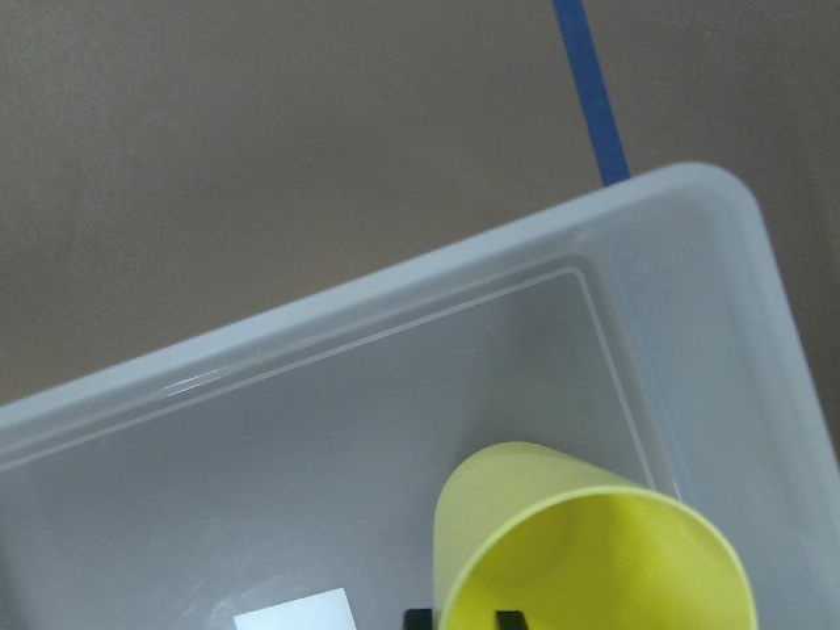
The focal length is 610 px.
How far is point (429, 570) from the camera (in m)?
0.230
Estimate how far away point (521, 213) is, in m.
0.223
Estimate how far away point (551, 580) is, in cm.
21.3
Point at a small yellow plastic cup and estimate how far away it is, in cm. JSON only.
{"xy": [591, 550], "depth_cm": 21.0}
